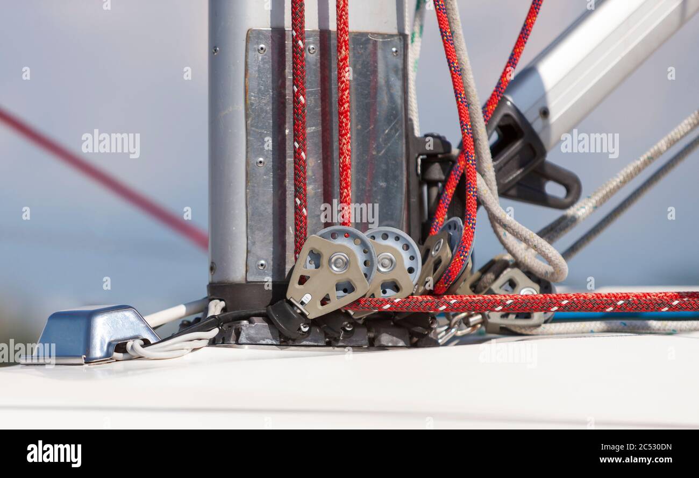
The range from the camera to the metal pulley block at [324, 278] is 101.1 cm.
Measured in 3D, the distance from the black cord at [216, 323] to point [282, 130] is 19.6 cm.
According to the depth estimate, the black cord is 102.9 cm from the camera.
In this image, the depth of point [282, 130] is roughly 108.2 cm.
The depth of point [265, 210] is 107.4 cm.
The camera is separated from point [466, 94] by 111.9 cm.
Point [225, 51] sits 109.1 cm from the camera.
